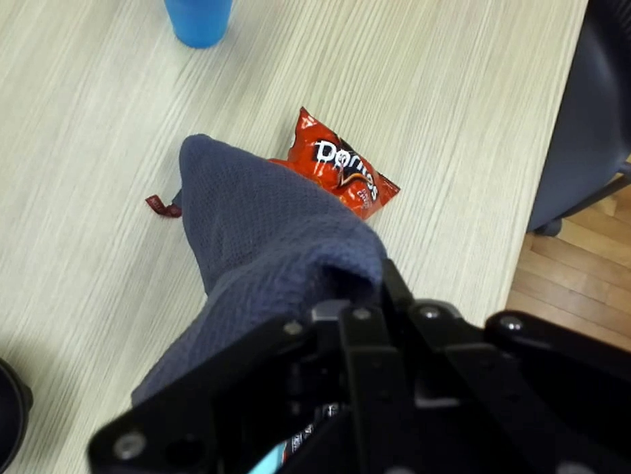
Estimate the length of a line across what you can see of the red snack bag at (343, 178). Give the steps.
Real span ≈ 10.7 cm
Opposite edges: (295, 140), (379, 207)
Apparent span = √((379 − 295)² + (207 − 140)²) = 107 px
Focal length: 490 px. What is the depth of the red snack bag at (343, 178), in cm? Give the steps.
Depth = focal length × real span ÷ apparent span = 490 × 10.7 ÷ 107 = 49.0 cm
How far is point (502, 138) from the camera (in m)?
0.548
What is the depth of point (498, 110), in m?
0.553
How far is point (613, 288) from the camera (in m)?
1.294
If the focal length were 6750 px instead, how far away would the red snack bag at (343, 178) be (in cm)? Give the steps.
Depth = focal length × real span ÷ apparent span = 6750 × 10.7 ÷ 107 = 675.0 cm
